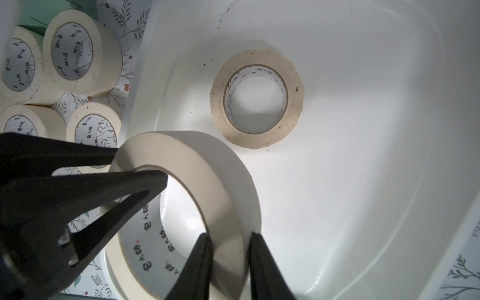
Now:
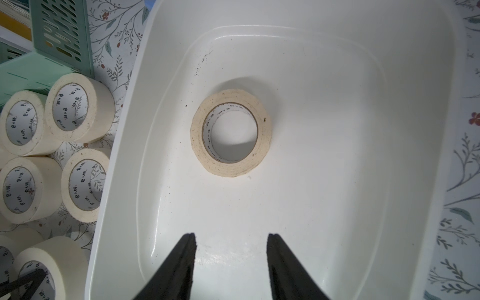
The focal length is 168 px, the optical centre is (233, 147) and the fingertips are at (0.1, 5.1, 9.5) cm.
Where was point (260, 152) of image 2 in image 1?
[287, 125]
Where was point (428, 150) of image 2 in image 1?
out of view
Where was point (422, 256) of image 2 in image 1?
[447, 255]
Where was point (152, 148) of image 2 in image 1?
[166, 109]
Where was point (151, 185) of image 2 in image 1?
[163, 150]
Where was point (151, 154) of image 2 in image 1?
[165, 116]
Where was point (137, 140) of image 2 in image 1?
[151, 98]
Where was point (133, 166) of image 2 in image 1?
[147, 127]
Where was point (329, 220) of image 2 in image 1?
[345, 201]
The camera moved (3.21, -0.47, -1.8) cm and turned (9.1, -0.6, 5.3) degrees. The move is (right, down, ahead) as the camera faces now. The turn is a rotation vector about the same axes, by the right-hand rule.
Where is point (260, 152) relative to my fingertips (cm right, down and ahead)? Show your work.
Match in image 1: (287, 125)
Lens distortion: small
With the camera's turn undone = (287, 125) rotated by (-9.1, 0.6, -5.3) degrees = (287, 147)
Parallax in x = 287 - 260 = 27 px
Pixels from centre = 287 - 233 = 54 px
Depth = (focal length · move right - pixels from centre · move ahead) / parallax = (168 · 3.21 - 54 · (-1.8)) / 27 = (539.28 - (-97.2)) / 27 = 636.48 / 27 = 23.6 cm
Right of the camera = (x - centre x) · depth / focal length = (260 - 233) · 23.6 / 168 = 3.8 cm
Down from the camera = (y - centre y) · depth / focal length = (152 - 147) · 23.6 / 168 = 0.7 cm
Offset = (right, down, depth) - fingertips = (3.8, 0.7, 23.6) - (0.1, 5.1, 9.5) = (3.7, -4.4, 14.1) cm
Between the fingers? no
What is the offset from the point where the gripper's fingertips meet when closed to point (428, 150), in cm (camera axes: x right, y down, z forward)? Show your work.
Match in image 1: out of view, so can't triangulate
Depth by eye ≈ 15.6 cm
Right of the camera = (x - centre x) · depth / focal length = (428 - 233) · 15.6 / 168 = 18.1 cm
Down from the camera = (y - centre y) · depth / focal length = (150 - 147) · 15.6 / 168 = 0.3 cm
Offset = (right, down, depth) - fingertips = (18.1, 0.3, 15.6) - (0.1, 5.1, 9.5) = (18.0, -4.8, 6.1) cm
Between the fingers? no
